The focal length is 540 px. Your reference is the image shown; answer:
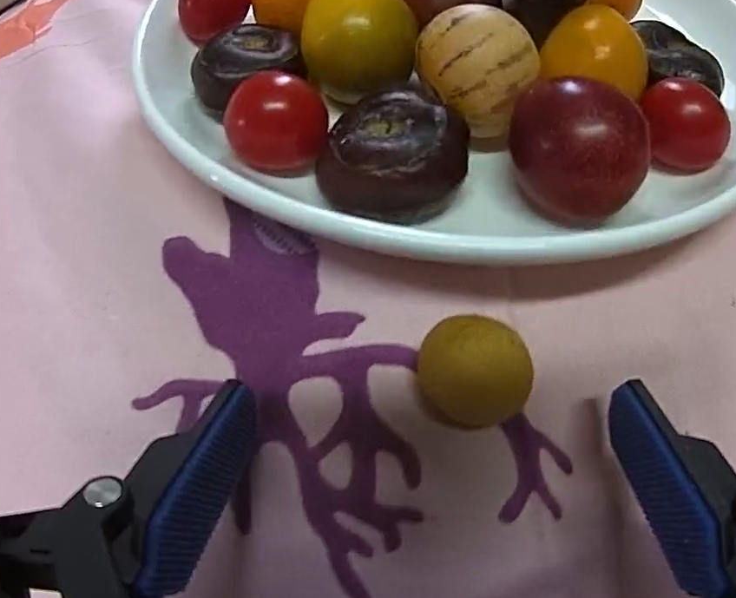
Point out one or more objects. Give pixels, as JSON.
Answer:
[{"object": "plate", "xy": [679, 203]}]

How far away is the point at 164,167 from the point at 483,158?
0.349 ft

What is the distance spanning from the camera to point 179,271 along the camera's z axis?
0.492 ft

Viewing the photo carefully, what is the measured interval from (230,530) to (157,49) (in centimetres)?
15.8

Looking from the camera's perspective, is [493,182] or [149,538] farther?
[493,182]

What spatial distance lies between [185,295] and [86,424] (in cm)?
4.8

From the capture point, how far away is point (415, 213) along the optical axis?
0.138m

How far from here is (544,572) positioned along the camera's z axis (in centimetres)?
10.8

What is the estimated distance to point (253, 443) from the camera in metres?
0.127

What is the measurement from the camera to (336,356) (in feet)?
0.451

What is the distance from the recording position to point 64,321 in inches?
5.71

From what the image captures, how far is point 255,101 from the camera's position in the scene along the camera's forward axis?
0.141 m

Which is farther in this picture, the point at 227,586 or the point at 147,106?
the point at 147,106

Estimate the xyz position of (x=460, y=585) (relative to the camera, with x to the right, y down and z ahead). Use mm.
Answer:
(19, 66, 109)

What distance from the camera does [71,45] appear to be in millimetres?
217

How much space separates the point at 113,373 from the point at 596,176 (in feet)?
0.458

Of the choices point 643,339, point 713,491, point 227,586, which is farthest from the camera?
point 643,339

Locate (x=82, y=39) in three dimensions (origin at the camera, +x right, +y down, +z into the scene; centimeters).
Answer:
(-14.9, -12.5, 21.9)
